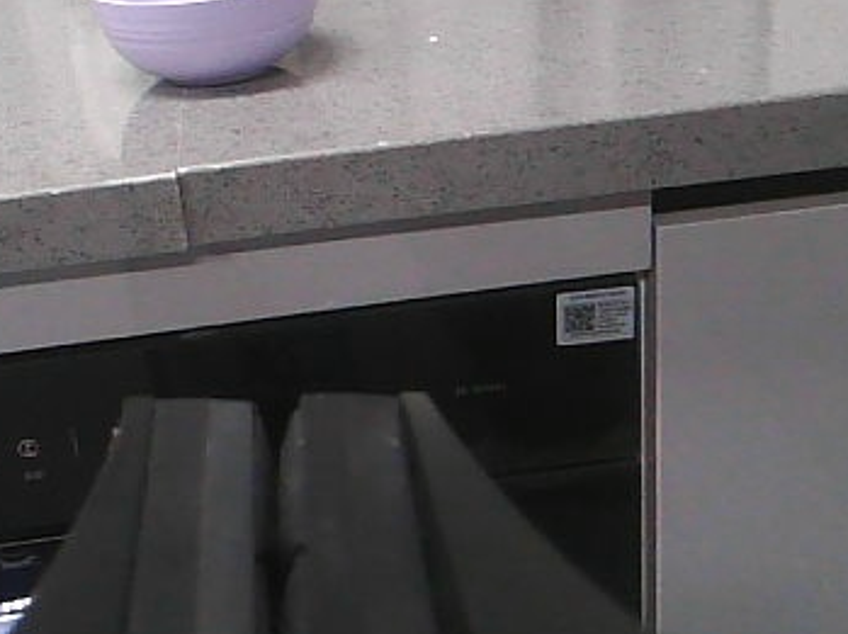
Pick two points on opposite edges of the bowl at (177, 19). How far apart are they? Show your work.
True size ≈ 11.6 cm
Edges: (100, 26), (314, 8)
Apparent size = √((314 - 100)² + (26 - 8)²) = 215 px
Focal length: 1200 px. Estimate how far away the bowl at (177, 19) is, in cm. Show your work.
Distance = focal length · true size / apparent size = 1200 · 11.6 / 215 = 64.7 cm
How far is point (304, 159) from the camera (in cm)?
55.7
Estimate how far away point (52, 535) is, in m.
0.638
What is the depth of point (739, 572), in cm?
66.8
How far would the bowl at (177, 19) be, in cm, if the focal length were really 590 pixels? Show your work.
Distance = focal length · true size / apparent size = 590 · 11.6 / 215 = 31.8 cm
